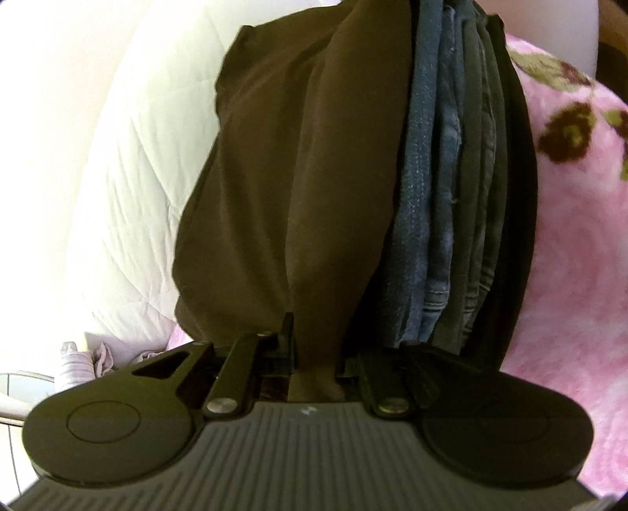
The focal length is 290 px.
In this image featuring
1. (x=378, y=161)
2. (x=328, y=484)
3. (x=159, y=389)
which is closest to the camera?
(x=328, y=484)

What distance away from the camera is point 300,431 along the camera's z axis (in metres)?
0.05

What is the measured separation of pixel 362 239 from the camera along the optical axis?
0.09 metres

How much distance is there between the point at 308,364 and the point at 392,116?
0.09 metres

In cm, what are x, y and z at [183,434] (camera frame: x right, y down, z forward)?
(-2.7, 3.6, 4.9)

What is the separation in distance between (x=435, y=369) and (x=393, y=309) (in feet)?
0.08

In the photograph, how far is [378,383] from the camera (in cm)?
7.0

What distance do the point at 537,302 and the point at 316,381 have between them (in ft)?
0.49

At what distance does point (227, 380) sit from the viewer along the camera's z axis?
0.229 feet

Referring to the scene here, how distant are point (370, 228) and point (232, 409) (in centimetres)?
6.3

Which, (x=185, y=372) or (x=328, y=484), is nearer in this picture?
(x=328, y=484)

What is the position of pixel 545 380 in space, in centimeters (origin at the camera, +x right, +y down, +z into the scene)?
(14.9, 7.6, 13.2)

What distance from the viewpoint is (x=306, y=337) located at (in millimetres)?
99

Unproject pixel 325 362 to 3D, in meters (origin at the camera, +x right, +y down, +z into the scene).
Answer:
(0.005, 0.035, 0.097)

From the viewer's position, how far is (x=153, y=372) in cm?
7.3

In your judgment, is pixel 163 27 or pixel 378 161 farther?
pixel 163 27

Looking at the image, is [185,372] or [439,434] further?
[185,372]

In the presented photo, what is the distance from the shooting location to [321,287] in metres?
0.10

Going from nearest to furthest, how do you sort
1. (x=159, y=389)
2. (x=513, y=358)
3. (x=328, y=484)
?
(x=328, y=484) → (x=159, y=389) → (x=513, y=358)

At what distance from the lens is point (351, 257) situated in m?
0.09

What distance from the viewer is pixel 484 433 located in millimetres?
46

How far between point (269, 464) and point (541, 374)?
0.598 feet
